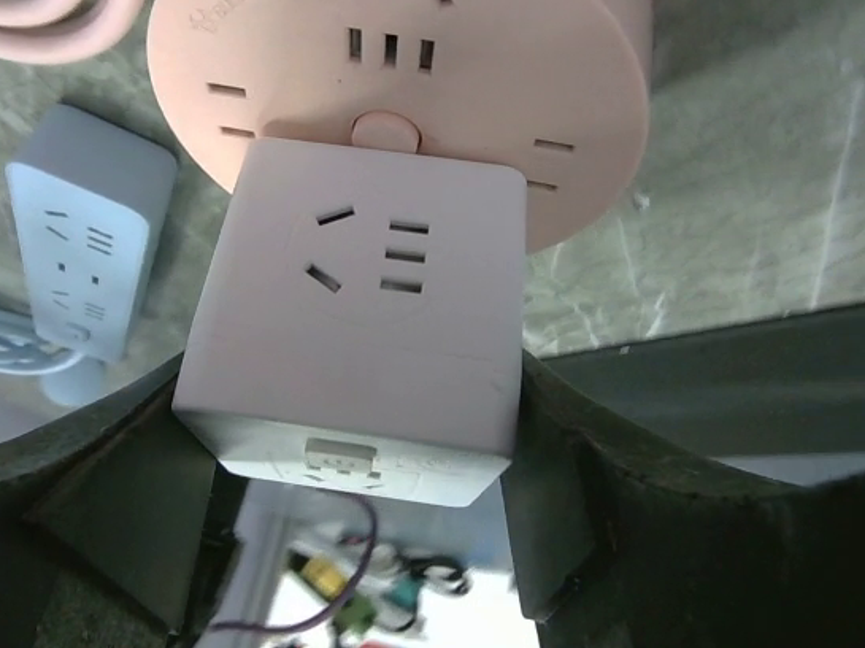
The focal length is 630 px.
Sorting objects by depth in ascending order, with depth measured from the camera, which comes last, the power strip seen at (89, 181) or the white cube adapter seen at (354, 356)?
the power strip
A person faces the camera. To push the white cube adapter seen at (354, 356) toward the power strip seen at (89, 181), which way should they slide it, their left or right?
right
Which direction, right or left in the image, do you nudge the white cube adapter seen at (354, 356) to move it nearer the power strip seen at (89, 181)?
left
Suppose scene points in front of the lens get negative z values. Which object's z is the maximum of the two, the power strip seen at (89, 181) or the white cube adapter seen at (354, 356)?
the white cube adapter
